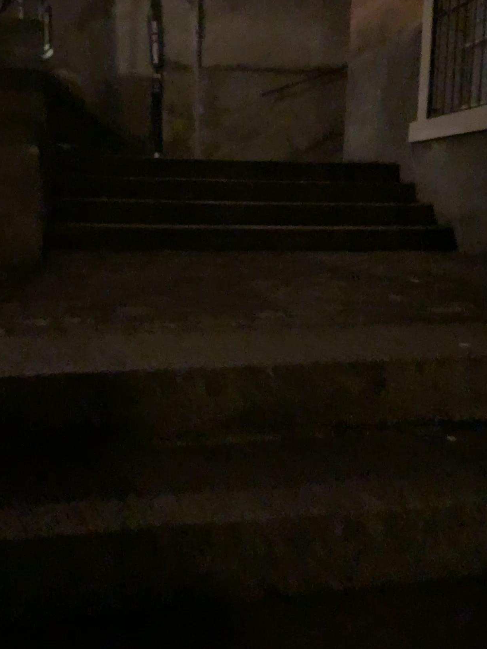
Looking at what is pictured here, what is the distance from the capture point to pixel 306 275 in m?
2.72

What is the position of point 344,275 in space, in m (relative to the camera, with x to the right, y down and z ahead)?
(0.44, -0.21, 2.73)

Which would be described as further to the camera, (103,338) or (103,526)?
(103,338)

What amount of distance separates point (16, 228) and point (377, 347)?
1.74 metres

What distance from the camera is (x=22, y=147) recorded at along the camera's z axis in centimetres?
259

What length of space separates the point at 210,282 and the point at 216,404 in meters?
1.17

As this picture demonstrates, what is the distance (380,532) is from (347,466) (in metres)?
0.17

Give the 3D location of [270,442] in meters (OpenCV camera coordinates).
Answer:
(0.06, 0.26, 1.39)

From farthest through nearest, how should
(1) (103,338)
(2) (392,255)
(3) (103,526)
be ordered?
(2) (392,255) → (1) (103,338) → (3) (103,526)

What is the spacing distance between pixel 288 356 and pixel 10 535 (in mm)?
686

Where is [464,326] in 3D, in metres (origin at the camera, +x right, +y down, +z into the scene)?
(0.60, 0.01, 1.74)

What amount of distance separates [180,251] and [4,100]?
1295mm

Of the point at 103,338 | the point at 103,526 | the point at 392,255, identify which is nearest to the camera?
the point at 103,526

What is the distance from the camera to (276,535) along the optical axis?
3.67ft

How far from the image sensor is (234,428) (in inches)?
55.1

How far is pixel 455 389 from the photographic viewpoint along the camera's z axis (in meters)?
1.48

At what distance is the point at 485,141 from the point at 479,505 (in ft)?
11.0

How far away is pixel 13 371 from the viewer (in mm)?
1288

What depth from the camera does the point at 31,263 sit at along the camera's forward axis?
274 cm

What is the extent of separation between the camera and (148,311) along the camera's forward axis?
1871 millimetres

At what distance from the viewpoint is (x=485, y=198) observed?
4.00 meters
